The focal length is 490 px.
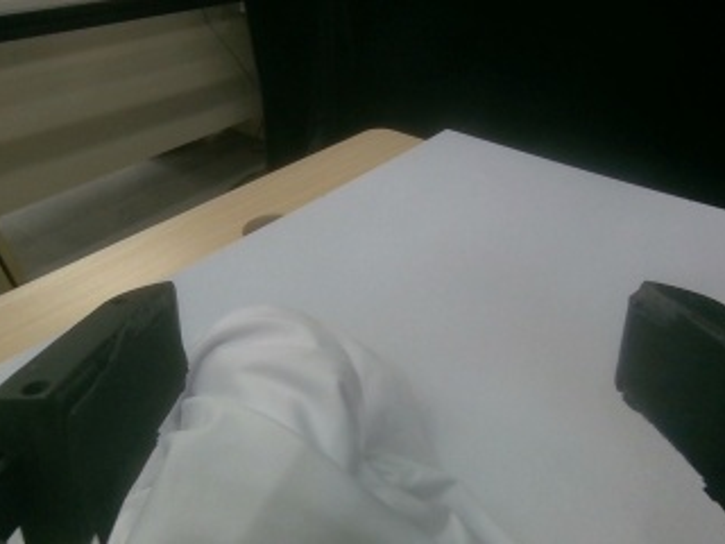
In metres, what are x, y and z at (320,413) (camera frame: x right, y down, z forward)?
(-0.013, 0.042, 0.147)

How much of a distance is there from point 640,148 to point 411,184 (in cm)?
58.6

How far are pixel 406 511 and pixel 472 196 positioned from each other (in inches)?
13.37

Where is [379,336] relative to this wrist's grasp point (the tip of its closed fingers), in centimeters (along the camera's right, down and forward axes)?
(0.4, 3.2, 18.8)

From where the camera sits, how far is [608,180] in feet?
1.536

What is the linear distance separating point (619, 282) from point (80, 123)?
1.419 m

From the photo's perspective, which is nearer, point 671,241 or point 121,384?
point 121,384

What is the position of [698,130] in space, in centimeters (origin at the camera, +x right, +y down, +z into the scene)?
(51.3, -21.6, 75.9)

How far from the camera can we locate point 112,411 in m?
0.070

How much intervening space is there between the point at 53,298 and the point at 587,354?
0.370 meters

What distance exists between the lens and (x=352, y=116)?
147.2 cm

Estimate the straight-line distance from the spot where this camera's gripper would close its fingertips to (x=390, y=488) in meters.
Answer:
0.068

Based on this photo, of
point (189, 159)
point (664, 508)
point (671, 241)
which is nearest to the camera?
point (664, 508)

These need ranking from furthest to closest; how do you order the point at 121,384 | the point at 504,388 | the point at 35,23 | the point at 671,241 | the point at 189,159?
the point at 189,159, the point at 35,23, the point at 671,241, the point at 504,388, the point at 121,384

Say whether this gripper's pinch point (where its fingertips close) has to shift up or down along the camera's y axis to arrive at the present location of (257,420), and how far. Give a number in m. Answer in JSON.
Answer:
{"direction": "down", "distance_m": 0.035}

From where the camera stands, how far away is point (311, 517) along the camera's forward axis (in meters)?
0.125

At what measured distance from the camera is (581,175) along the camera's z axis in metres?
0.476

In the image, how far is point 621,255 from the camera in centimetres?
37.3

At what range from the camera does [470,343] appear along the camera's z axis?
29.8 centimetres

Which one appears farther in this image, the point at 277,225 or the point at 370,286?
the point at 277,225

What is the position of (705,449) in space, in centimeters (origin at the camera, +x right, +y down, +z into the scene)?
(5.1, 2.6, 7.4)

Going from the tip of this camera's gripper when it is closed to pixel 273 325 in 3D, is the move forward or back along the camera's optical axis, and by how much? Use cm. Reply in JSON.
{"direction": "forward", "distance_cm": 6.4}

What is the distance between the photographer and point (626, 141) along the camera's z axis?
85.6 cm

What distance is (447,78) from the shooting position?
1.161 meters

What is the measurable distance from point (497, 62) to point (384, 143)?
0.578 meters

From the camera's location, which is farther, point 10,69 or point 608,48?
point 10,69

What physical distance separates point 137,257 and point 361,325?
21.0 centimetres
